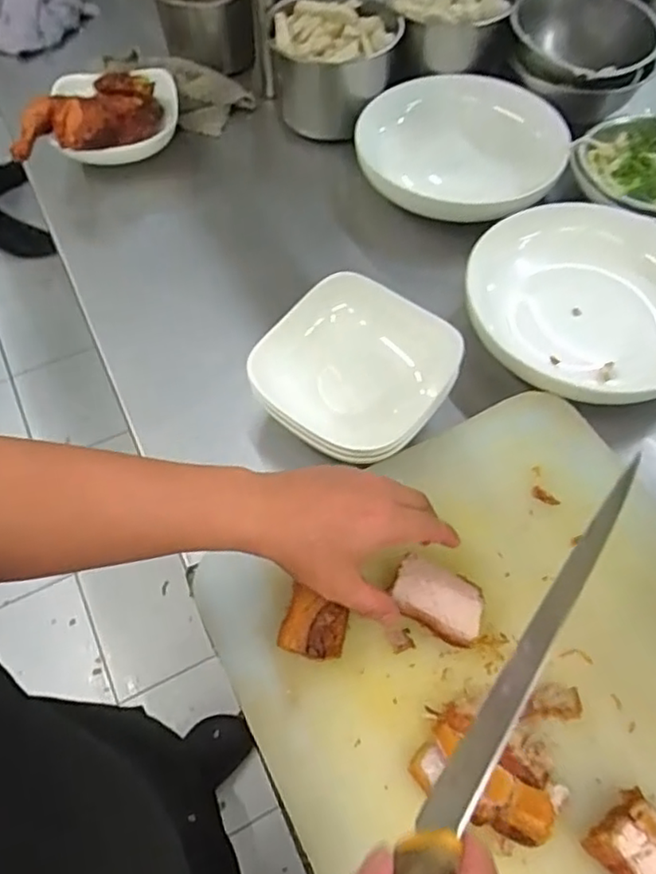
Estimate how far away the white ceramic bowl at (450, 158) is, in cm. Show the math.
Edges: (354, 143), (571, 143)
True span: about 25.1 cm
Apparent span = 571 - 354 = 217 px
Focal length: about 640 px
Distance from the camera = focal length * true span / apparent span = 640 * 25.1 / 217 = 74.0 cm
